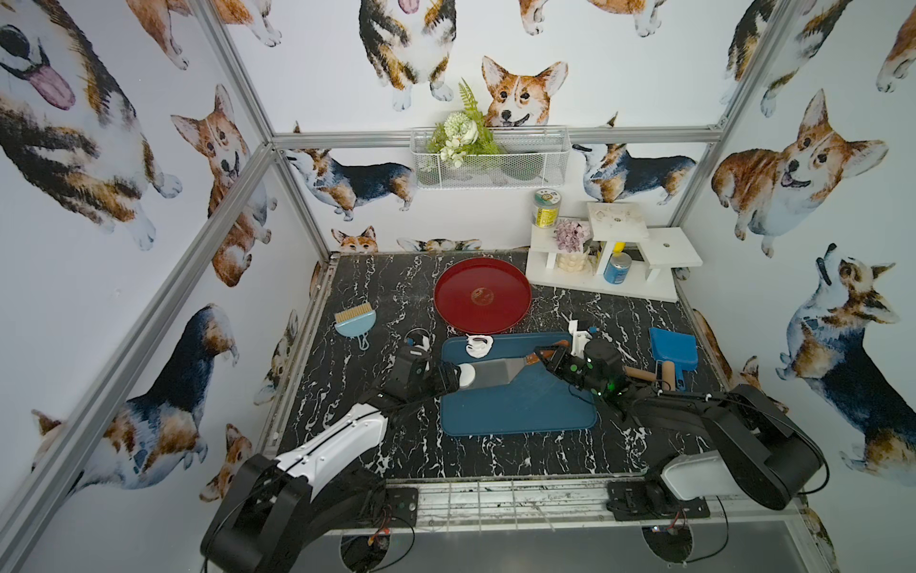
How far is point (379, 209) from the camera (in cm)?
113.5
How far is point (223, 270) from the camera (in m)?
0.766
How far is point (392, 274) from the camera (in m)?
1.189
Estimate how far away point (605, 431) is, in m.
0.856
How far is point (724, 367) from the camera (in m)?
0.994
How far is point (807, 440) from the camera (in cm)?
45.4
